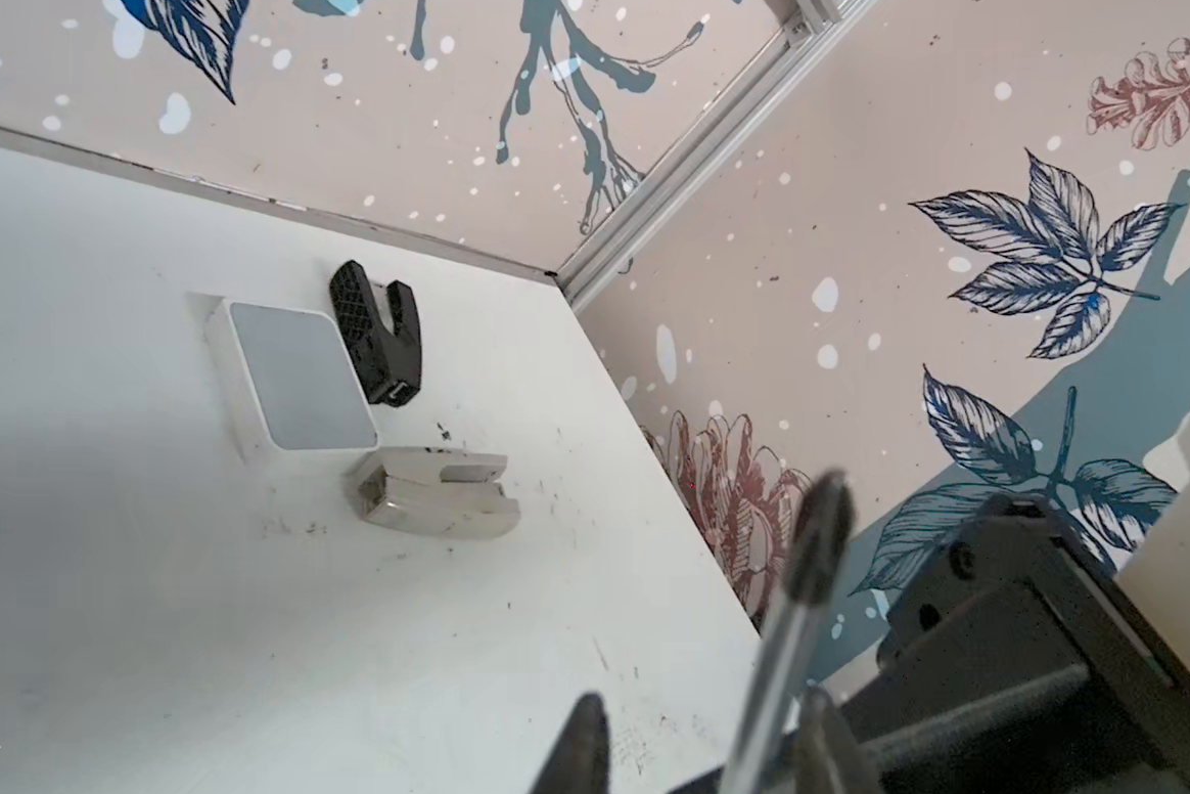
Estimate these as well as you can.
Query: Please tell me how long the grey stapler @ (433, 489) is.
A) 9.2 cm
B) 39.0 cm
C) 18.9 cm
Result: A
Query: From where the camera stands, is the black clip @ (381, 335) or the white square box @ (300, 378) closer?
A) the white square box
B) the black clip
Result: A
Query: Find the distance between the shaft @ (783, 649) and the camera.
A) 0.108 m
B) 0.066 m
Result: B
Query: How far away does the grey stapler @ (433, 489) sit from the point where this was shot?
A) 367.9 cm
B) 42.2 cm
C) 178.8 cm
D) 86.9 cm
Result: B
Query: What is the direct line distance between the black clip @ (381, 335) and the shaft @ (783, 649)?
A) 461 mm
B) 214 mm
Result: A
